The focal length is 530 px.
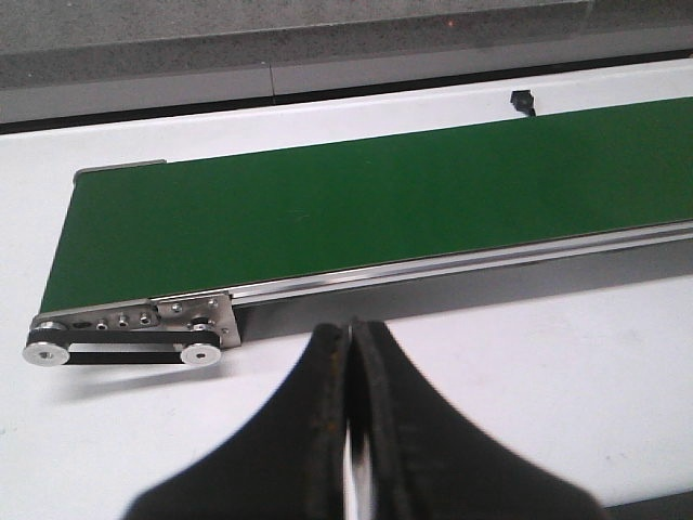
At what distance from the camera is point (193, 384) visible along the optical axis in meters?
0.399

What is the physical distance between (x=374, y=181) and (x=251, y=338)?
0.533 feet

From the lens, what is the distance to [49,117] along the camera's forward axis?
2.072ft

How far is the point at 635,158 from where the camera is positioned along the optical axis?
0.448 metres

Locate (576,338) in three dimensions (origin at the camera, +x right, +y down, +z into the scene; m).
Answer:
(0.177, 0.079, 0.414)

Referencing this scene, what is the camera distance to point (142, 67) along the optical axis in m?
0.596

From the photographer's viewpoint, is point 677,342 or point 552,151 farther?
point 552,151

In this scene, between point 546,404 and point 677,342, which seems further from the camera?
point 677,342

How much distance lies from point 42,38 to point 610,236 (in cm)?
59.8

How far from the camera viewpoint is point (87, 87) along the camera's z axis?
0.605 meters

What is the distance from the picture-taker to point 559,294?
443 millimetres

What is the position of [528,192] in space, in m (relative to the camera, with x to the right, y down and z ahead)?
(0.145, -0.035, 0.426)

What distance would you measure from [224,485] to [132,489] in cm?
34.2

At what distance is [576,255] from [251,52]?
405 millimetres

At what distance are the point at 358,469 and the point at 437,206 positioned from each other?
0.335 m

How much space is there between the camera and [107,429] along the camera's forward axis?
1.237 ft

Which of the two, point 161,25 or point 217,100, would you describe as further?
point 217,100

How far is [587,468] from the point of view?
1.141 feet

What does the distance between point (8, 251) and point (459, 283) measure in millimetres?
415

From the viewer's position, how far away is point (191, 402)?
0.389 m

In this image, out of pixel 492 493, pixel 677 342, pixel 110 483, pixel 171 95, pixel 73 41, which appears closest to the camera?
pixel 492 493

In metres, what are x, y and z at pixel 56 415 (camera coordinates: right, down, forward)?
(-0.210, 0.129, 0.386)

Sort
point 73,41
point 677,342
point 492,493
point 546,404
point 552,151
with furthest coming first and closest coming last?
point 73,41, point 552,151, point 677,342, point 546,404, point 492,493
